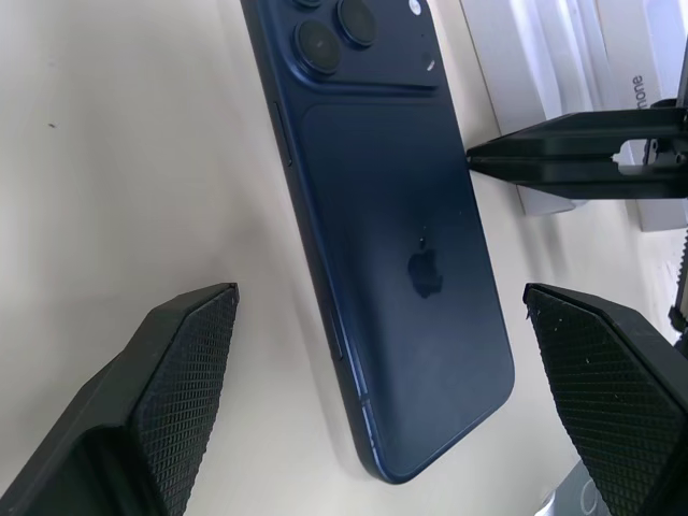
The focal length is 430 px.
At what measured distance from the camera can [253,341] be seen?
0.103 m

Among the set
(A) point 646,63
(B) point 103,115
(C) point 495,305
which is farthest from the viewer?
(A) point 646,63

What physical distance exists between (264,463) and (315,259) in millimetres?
52

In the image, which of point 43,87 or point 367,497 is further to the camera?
point 367,497

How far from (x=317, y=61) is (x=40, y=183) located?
0.242 feet

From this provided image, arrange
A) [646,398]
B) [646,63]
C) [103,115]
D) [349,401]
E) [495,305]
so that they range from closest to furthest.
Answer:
1. [646,398]
2. [103,115]
3. [349,401]
4. [495,305]
5. [646,63]

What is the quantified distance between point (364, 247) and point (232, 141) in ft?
0.148

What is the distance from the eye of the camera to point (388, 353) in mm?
122

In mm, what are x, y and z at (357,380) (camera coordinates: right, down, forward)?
(4, 33, 117)

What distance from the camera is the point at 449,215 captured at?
14.7cm

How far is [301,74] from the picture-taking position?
0.114 m

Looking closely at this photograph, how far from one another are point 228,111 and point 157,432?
0.076m

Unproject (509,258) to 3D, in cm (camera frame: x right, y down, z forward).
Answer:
(7.1, -0.1, 18.2)

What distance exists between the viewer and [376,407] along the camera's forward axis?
4.65 inches

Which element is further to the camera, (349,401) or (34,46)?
(349,401)

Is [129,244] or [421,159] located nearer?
[129,244]

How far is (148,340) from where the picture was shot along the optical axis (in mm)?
68

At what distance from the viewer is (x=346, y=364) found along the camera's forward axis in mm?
117

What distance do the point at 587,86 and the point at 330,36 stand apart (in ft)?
0.573

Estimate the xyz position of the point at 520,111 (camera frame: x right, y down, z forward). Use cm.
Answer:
(7.8, -6.5, 18.4)

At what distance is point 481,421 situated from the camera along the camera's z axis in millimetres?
146

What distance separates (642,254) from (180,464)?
0.321 metres

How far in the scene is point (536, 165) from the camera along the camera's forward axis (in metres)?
0.158
